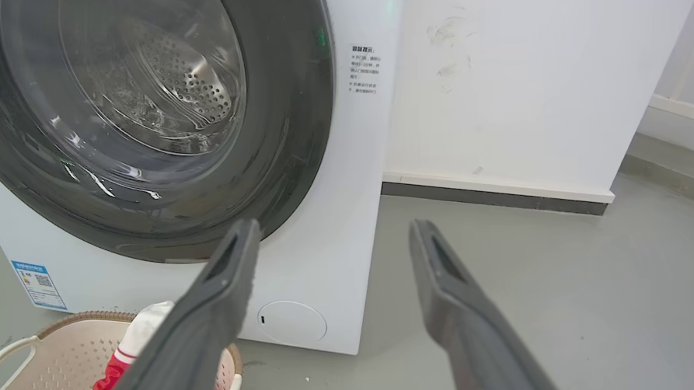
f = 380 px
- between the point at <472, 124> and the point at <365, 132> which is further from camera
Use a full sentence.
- Of the point at <472, 124> and the point at <365, 132>, the one with the larger depth is the point at <472, 124>.
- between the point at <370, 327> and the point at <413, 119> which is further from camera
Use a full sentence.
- Of the point at <370, 327> and the point at <413, 119>, the one with the larger depth is the point at <413, 119>.
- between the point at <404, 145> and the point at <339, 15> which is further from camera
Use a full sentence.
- Of the point at <404, 145> and the point at <339, 15>, the one with the larger depth is the point at <404, 145>.
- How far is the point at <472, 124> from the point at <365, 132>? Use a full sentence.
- The straight-line distance between the point at <472, 124> and the point at <365, 132> is 0.699 meters.
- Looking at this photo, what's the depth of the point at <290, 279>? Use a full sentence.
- The point at <290, 279> is at a depth of 0.567 meters.
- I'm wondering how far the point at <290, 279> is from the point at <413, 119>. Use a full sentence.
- The segment joining the point at <413, 119> and the point at <290, 279> has a length of 0.645 meters.
